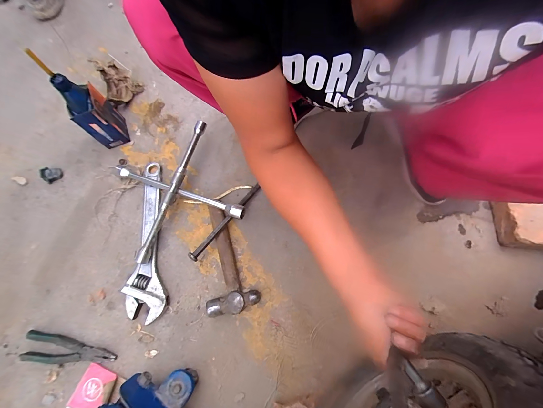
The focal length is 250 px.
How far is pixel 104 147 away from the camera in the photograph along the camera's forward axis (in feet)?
2.122

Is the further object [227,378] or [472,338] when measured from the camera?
[227,378]

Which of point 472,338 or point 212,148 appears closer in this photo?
point 472,338

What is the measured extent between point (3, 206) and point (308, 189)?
71.5 cm

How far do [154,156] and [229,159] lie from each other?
0.193 m

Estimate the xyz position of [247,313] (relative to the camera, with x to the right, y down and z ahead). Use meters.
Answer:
(-0.051, 0.231, 0.528)

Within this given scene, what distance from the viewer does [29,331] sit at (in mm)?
520

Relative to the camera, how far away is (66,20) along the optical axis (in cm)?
81.1

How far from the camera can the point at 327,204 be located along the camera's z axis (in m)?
0.331

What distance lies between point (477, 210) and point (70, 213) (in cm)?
96.7

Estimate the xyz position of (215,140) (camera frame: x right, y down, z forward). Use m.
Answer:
(-0.145, -0.166, 0.649)

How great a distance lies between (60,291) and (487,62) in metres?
0.776

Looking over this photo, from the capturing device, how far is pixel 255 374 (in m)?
0.492

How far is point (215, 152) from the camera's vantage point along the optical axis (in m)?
0.642

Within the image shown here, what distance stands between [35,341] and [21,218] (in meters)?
0.286

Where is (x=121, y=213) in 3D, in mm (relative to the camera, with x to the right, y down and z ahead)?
(-355, 23, 592)

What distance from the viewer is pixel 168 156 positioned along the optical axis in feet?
2.101

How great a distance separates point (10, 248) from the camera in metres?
0.583

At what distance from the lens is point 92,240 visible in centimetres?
57.9

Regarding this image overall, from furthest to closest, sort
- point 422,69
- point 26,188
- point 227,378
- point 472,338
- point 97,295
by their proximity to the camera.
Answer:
point 26,188 > point 97,295 > point 227,378 > point 472,338 > point 422,69

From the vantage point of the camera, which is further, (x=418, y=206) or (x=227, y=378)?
(x=418, y=206)

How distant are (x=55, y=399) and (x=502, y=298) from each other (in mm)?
924

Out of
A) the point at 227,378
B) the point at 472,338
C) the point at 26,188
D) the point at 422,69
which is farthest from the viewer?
the point at 26,188
